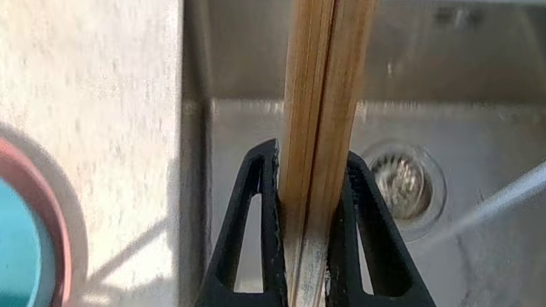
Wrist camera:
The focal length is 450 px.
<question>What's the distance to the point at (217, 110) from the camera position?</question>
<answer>53 centimeters</answer>
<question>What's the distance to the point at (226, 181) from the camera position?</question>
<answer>50 centimeters</answer>
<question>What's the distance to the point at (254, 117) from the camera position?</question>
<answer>53 centimeters</answer>
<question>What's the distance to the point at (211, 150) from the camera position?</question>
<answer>51 centimeters</answer>
